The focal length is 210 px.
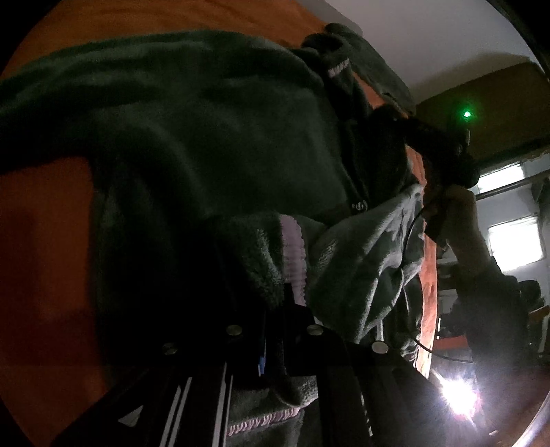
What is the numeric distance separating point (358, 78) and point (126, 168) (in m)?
0.553

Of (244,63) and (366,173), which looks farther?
(366,173)

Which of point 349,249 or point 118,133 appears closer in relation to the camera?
point 118,133

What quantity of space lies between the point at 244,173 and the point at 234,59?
122 mm

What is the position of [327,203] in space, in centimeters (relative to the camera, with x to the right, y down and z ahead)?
(5.2, -2.6, 20.1)

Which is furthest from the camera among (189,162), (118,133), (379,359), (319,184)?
(319,184)

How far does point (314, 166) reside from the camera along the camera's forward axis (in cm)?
20.2

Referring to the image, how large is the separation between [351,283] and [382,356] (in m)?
0.115

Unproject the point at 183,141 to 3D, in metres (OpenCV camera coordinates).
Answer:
(-0.061, -0.060, 0.124)

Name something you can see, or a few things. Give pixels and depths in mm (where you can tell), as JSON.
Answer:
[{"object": "dark green fleece", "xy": [213, 144], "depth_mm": 139}, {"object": "pale-trimmed cuff", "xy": [292, 254], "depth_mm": 124}, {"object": "orange bed", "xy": [41, 248]}]

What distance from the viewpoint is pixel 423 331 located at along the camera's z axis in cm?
34.5

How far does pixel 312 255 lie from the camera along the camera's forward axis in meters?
0.159

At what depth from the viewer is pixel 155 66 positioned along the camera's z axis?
106 mm

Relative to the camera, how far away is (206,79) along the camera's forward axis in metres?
0.139

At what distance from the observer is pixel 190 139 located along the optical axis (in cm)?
12.8

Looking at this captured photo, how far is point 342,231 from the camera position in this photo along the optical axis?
17.4 cm

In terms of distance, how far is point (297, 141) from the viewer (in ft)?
0.641

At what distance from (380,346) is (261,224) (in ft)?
0.289
